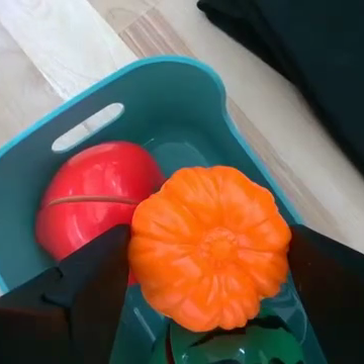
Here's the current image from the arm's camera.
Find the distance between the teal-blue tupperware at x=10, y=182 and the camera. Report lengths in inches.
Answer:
Around 4.9 inches.
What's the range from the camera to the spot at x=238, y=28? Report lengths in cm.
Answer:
Around 18.0 centimeters.
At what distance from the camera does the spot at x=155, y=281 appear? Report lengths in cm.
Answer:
Around 9.6 centimeters.
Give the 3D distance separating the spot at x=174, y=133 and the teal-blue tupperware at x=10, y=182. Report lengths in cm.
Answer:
Around 8.1 centimeters.
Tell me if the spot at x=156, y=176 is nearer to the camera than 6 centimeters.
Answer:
No.
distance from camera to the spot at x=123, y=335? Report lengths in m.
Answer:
Around 0.150 meters.
